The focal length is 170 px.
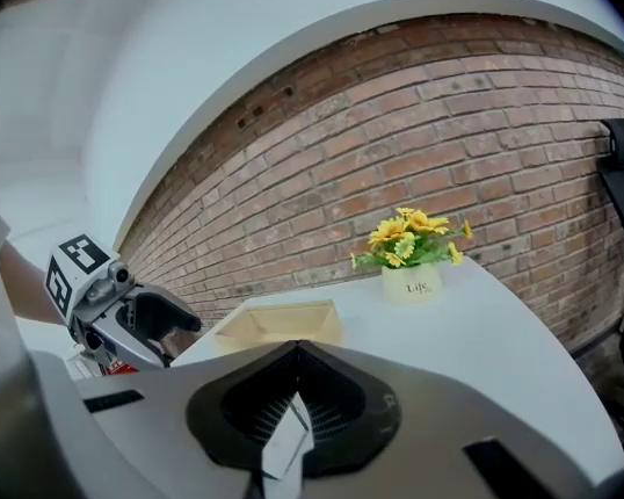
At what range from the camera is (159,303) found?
184 millimetres

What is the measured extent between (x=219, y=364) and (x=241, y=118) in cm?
70.5

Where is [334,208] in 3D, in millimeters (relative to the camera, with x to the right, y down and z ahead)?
(66, -119, 503)

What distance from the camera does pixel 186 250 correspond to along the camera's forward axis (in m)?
0.79

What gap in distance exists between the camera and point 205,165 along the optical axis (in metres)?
0.61

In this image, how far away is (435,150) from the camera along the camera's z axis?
0.37 metres

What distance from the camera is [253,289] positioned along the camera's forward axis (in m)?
0.70

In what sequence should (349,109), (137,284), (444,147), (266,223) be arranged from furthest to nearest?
(266,223), (349,109), (444,147), (137,284)

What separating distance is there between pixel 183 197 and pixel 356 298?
2.798 feet

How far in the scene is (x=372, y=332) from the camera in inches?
11.52

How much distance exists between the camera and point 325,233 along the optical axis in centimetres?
53.2

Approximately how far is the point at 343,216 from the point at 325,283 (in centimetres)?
22.7

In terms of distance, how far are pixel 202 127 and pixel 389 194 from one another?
665mm

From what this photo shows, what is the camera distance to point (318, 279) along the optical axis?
581 mm

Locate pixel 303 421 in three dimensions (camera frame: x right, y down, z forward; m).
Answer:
(-0.008, 0.217, 0.164)

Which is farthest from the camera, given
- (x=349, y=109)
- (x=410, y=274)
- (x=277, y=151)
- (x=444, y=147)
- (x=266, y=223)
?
(x=266, y=223)

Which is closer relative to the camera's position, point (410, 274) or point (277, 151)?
point (410, 274)

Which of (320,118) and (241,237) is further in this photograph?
(241,237)

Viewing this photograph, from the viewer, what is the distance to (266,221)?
0.59 metres

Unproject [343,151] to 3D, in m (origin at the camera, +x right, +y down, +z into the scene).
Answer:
(0.089, -0.269, 0.451)

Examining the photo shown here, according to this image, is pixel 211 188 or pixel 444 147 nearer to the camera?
pixel 444 147

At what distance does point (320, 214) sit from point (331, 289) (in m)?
0.23

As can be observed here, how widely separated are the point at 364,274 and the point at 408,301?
20.6 centimetres
